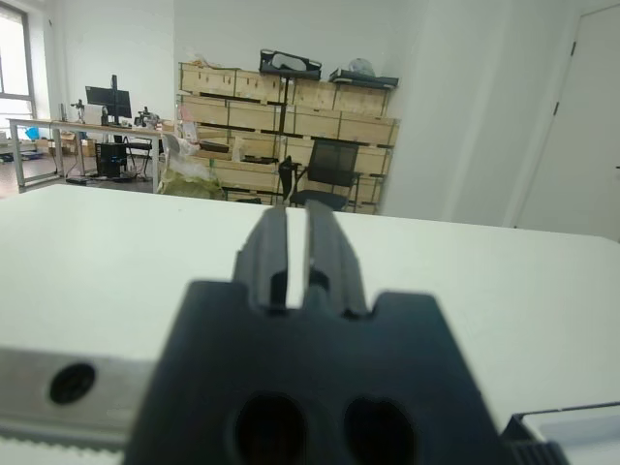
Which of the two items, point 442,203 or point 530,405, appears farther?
point 442,203

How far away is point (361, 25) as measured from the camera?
238.4cm

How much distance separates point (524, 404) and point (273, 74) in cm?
255.1

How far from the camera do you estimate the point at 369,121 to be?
7.735 feet

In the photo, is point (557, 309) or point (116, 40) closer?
point (557, 309)

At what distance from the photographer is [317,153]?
7.406 ft

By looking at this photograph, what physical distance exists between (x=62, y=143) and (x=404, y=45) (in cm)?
356.6

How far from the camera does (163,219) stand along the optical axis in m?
0.495

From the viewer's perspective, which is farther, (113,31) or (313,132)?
(113,31)

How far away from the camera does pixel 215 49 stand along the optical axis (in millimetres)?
2428

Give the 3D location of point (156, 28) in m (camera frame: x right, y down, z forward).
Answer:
(-1.441, -2.171, 2.992)

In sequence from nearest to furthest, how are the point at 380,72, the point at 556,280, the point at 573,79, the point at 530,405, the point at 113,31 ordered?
the point at 530,405 → the point at 556,280 → the point at 573,79 → the point at 380,72 → the point at 113,31

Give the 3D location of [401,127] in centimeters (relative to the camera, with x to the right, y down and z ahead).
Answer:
(84.7, -83.1, 222.9)

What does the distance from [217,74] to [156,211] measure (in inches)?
87.67

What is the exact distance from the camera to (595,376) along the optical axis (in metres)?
0.232

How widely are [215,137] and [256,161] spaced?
1.324 ft

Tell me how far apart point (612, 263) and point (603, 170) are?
1727 millimetres

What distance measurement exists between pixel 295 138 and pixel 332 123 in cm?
32.7

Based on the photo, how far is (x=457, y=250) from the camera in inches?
20.38

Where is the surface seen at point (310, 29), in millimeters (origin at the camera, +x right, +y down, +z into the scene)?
(147, -1716, 2392)

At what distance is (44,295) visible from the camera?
25.9 cm

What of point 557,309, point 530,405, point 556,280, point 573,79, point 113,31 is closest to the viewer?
point 530,405

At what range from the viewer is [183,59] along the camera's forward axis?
2436 millimetres
